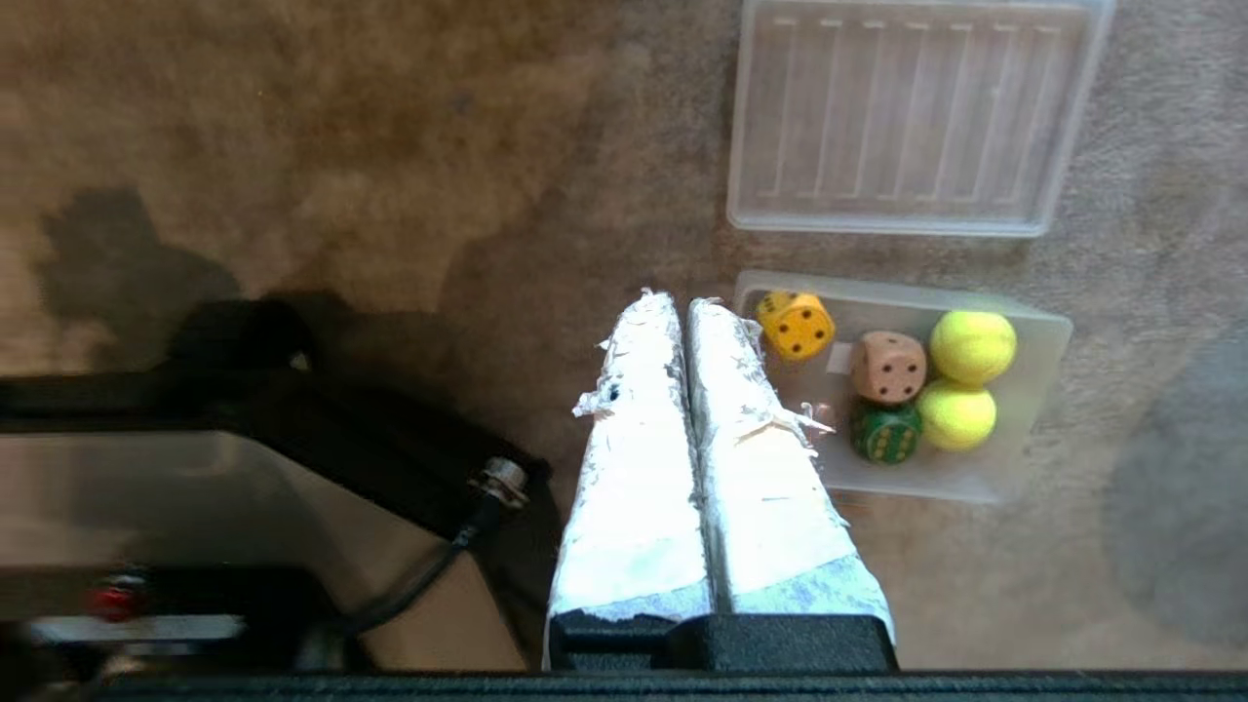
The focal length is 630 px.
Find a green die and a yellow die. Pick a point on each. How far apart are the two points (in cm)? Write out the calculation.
Green die: at (885, 427), depth ≈ 55.9 cm
Yellow die: at (795, 320), depth ≈ 51.6 cm
Gap across the image ≈ 13.2 cm
Depth gap = 55.9 - 51.6 = 4.3 cm
Total distance = sqrt(gap across the image^2 + depth gap^2) = sqrt(13.2^2 + 4.3^2) = 13.9 cm
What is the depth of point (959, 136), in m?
0.51
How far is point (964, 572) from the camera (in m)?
0.70
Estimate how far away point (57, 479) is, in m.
0.36
